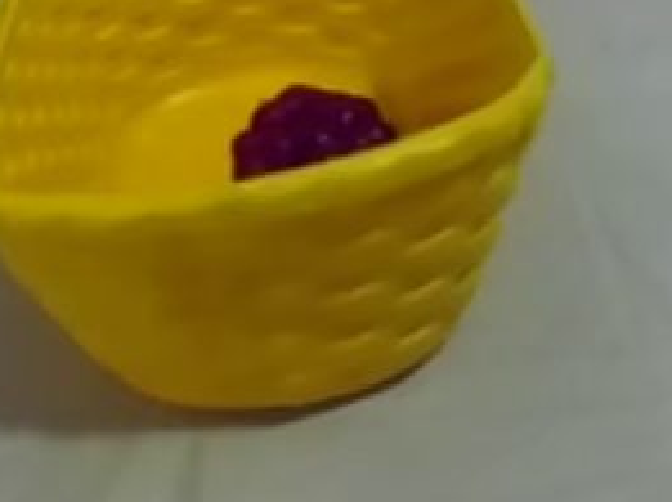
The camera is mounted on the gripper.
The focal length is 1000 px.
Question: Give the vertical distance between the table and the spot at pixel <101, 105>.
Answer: 28 millimetres

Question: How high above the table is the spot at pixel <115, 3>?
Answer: 64 millimetres

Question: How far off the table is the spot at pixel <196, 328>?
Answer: 60 millimetres

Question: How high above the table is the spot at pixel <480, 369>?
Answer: 0 millimetres

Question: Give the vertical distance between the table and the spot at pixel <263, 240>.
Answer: 96 millimetres

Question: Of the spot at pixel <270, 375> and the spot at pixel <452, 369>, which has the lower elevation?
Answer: the spot at pixel <452, 369>

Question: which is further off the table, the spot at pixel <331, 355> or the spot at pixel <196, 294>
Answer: the spot at pixel <196, 294>

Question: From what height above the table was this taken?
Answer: 284 millimetres

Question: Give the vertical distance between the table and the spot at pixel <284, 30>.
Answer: 26 millimetres

